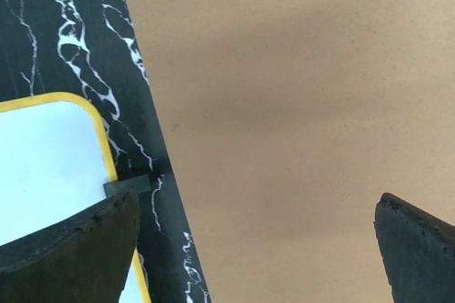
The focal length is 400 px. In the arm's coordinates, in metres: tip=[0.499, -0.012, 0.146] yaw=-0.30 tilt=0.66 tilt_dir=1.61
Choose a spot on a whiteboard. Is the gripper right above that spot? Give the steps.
Whiteboard: at (16, 150)
Spot straight below the gripper: (303, 132)
Gap right in the image ≈ -0.167 m
Gap up in the image ≈ -0.006 m
Image right, in the arm's axes = (cos(yaw), sin(yaw)) = (cos(-0.30), sin(-0.30)) = (0.955, -0.296)
Image up, in the arm's axes = (-sin(yaw), cos(yaw)) = (0.296, 0.955)
Move = gap right × image right + gap up × image up = -0.167 × (0.955, -0.296) + (-0.006) × (0.296, 0.955) = (-0.161, 0.044) m
New position = tip + move = (0.499, -0.012) + (-0.161, 0.044) = (0.338, 0.032) m
Length of the move = √((-0.161)² + 0.044²) = 0.167 m
Lined up (within 0.02 m)? 0.167 ≥ 0.02, so no
